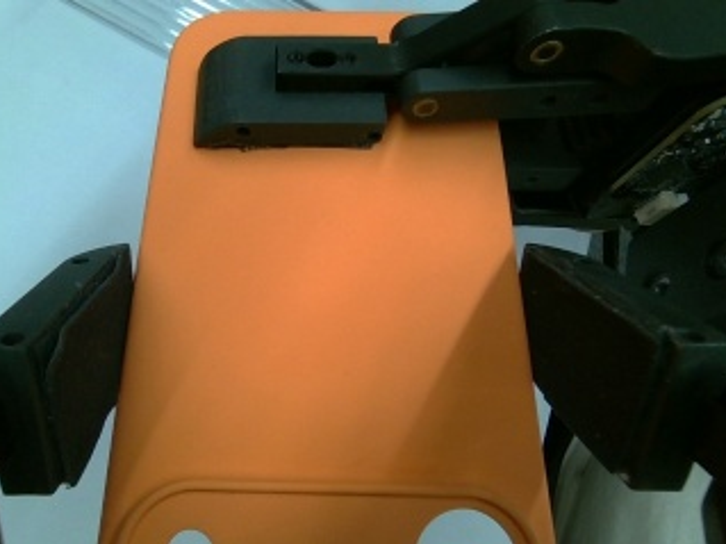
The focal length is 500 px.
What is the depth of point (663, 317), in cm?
6.5
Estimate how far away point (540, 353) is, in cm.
8.8
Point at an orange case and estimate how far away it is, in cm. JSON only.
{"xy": [324, 415], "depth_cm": 8.1}
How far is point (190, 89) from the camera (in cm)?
10.4
